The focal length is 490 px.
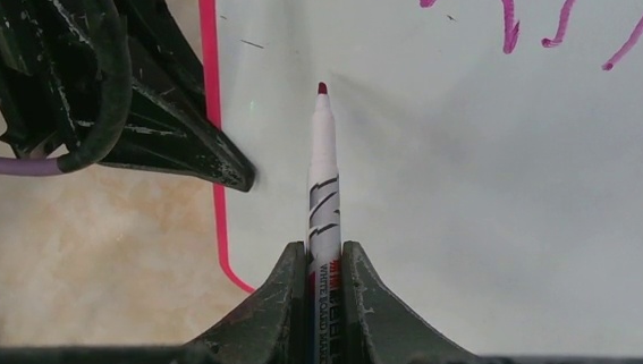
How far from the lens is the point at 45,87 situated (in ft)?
0.659

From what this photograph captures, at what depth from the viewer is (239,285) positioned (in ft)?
1.001

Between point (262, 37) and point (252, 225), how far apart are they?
112 millimetres

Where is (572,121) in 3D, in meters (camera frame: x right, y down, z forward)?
(0.083, -0.020, 0.157)

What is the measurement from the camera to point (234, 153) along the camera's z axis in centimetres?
21.9

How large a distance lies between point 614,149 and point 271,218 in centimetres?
15.6

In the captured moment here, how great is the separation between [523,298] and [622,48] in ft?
0.425

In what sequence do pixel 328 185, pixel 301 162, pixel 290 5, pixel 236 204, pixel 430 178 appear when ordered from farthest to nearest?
pixel 236 204, pixel 301 162, pixel 430 178, pixel 290 5, pixel 328 185

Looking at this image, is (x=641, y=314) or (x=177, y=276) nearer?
(x=641, y=314)

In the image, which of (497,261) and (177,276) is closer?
(497,261)

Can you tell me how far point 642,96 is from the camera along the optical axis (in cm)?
14.4

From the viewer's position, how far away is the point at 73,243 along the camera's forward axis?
13.90 inches

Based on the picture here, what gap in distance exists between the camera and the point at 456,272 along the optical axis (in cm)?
23.0

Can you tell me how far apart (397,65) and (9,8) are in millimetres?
134

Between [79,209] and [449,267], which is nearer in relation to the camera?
[449,267]

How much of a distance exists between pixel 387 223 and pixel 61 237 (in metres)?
0.253

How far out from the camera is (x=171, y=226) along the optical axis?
34.3 cm

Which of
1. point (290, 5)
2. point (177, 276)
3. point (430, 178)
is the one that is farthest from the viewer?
point (177, 276)

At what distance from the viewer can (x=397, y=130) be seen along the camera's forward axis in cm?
18.6

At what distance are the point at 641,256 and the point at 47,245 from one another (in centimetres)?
36.4

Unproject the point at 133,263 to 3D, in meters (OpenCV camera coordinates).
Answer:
(-0.131, 0.057, 0.345)

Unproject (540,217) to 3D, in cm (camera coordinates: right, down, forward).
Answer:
(8.6, 1.4, 18.9)

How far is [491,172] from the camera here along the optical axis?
183 mm
